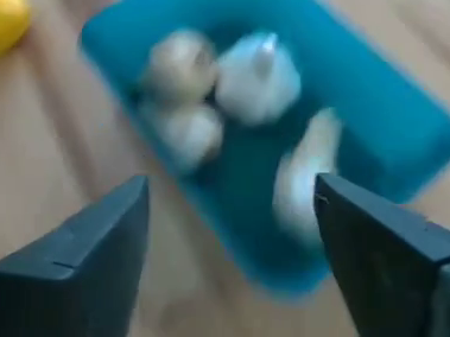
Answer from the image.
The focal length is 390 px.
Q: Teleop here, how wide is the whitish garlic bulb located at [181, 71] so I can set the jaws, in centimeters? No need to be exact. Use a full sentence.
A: To fit around the whitish garlic bulb located at [181, 71], the fingers should spread 4 cm.
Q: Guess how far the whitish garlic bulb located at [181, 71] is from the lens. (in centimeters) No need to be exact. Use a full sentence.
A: From where the picture was taken, the whitish garlic bulb located at [181, 71] is about 22 cm away.
